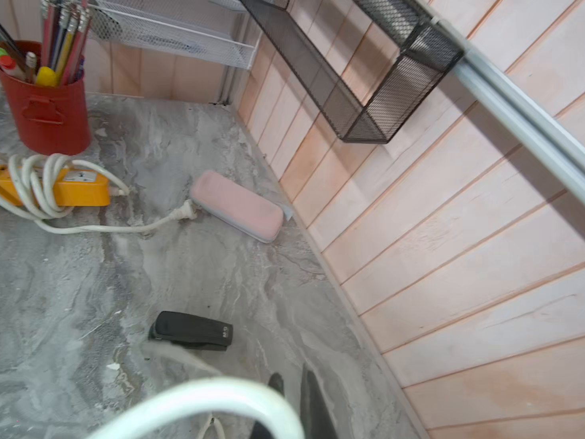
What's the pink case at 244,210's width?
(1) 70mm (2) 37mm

1

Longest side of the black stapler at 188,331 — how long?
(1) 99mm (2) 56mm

1

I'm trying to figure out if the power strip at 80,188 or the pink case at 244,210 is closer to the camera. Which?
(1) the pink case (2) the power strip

2

